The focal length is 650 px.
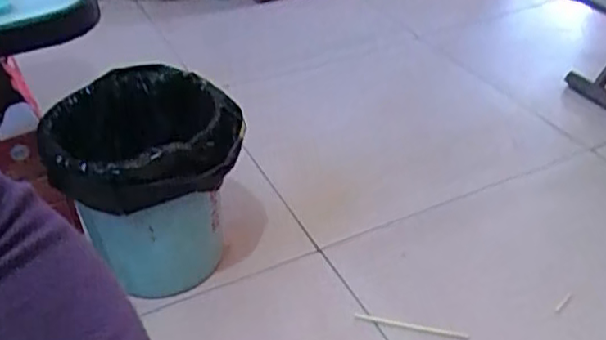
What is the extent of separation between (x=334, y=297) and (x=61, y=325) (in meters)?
0.82

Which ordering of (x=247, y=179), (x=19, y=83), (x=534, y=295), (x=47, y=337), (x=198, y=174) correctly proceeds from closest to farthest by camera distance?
(x=47, y=337) < (x=198, y=174) < (x=534, y=295) < (x=19, y=83) < (x=247, y=179)

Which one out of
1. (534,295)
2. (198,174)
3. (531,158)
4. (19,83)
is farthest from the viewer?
(531,158)

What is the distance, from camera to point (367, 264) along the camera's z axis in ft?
3.45

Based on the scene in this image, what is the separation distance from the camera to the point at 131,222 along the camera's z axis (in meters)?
0.90

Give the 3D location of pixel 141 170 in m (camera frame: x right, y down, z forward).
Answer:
(-0.215, 0.001, 0.862)

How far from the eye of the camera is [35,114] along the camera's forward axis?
1005 mm

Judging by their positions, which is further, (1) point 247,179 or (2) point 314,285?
(1) point 247,179

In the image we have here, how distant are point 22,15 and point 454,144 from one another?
1065mm

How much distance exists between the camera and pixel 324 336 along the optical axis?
0.95m

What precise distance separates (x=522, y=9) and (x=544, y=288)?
1009 mm

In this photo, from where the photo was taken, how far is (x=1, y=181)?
0.748 feet

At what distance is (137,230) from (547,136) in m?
1.06

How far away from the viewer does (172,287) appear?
3.505 ft

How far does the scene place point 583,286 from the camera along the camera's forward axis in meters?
1.02

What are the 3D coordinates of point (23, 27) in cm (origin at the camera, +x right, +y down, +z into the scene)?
(-26.8, -13.7, 62.2)

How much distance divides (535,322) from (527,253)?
151 millimetres

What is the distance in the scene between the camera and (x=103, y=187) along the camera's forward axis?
0.85 metres

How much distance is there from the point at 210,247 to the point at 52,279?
32.61 inches

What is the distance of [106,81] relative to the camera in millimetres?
928

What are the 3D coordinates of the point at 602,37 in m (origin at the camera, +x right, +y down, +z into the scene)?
(0.851, -0.378, 1.842)

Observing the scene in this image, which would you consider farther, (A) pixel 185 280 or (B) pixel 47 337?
(A) pixel 185 280
